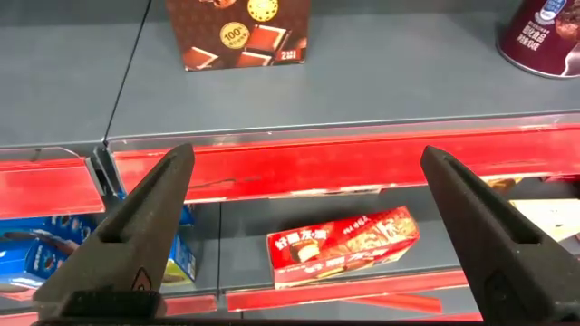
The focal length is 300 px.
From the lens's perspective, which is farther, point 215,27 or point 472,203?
point 215,27

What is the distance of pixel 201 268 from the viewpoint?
1.821 ft

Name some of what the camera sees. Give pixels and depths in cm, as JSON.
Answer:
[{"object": "brown cookie box", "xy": [241, 33], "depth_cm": 20.6}]

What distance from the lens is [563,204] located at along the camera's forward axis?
49.4cm

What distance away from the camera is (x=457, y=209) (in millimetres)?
97

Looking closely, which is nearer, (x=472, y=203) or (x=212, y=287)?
(x=472, y=203)

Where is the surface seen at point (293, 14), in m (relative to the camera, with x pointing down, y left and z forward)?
(-0.102, -0.003, 0.202)

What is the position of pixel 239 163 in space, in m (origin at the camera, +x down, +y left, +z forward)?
(0.000, 0.032, 0.195)

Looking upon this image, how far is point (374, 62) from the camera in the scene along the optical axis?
23.5cm

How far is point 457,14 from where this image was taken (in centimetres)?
27.6

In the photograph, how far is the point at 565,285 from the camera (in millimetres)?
66

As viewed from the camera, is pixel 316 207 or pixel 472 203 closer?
pixel 472 203

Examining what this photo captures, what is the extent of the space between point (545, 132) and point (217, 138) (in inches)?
9.05

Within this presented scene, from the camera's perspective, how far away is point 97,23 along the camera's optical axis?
25.6 cm

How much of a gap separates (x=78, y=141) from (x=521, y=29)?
0.333m

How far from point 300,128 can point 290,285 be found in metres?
0.416

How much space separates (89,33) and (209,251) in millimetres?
429

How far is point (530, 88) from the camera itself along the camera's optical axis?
0.734 feet
